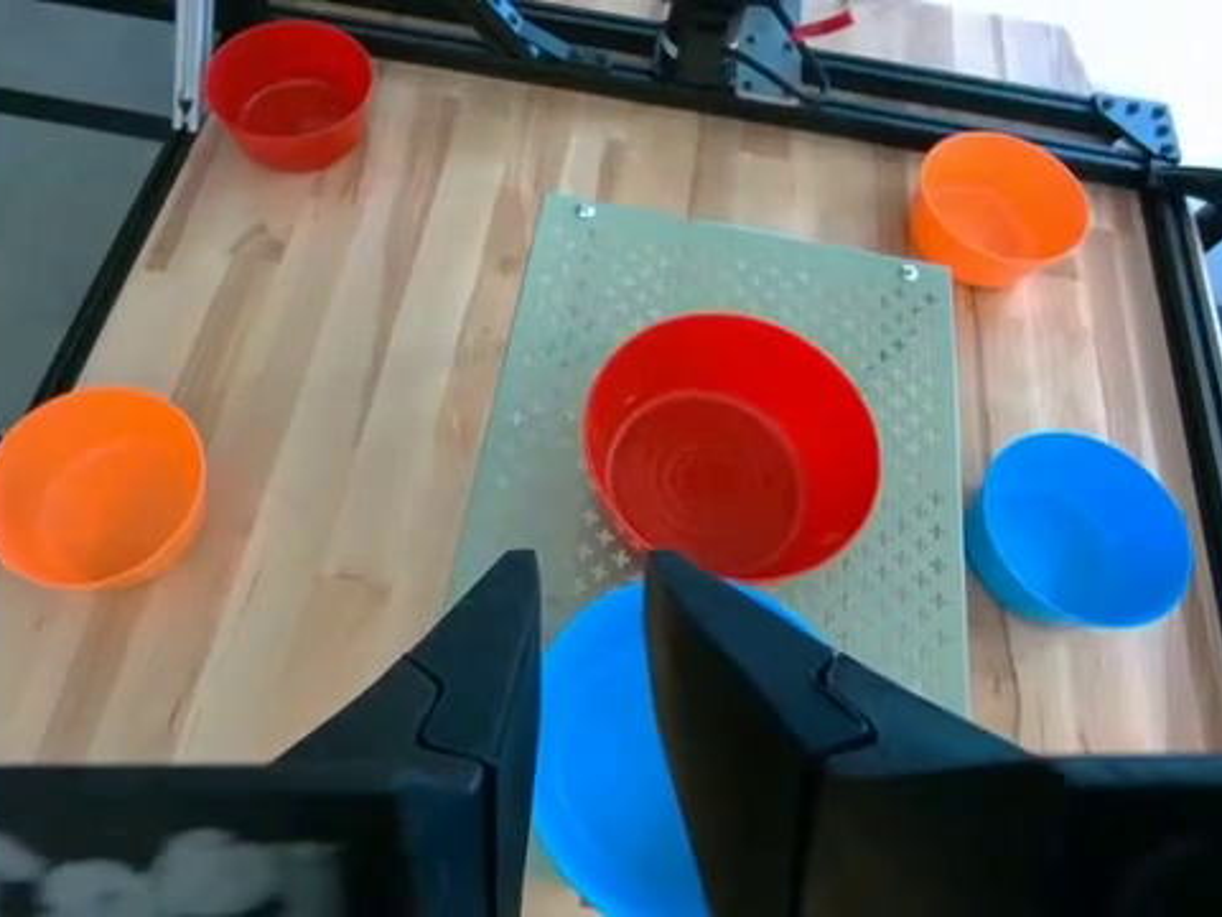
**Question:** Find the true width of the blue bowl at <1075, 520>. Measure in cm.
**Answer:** 12.4

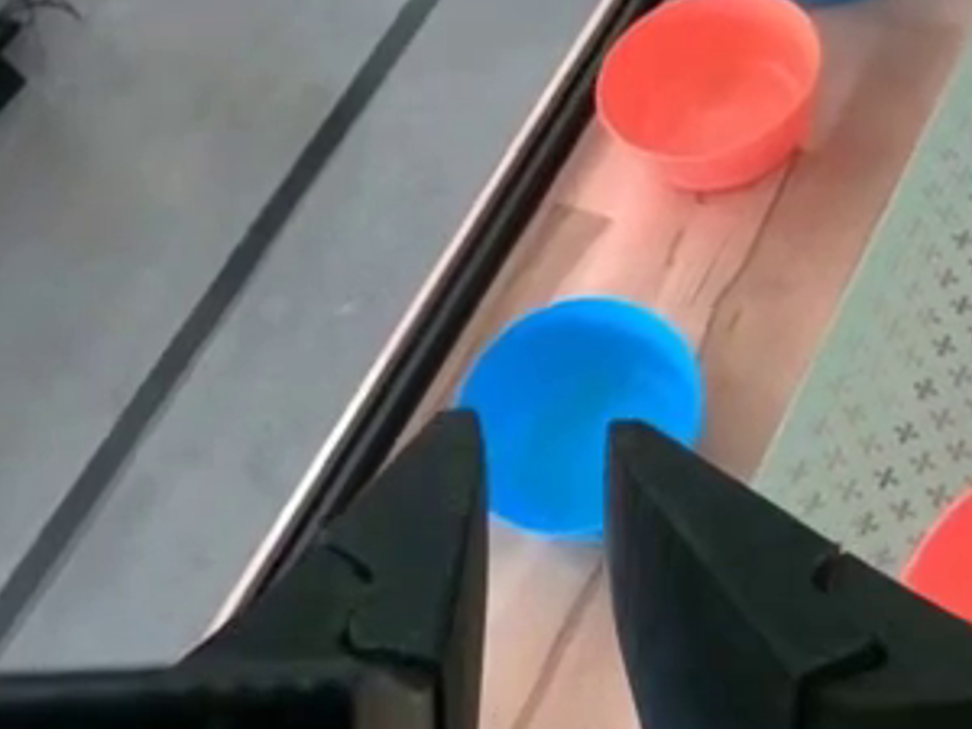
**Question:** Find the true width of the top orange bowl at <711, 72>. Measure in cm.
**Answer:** 11.3

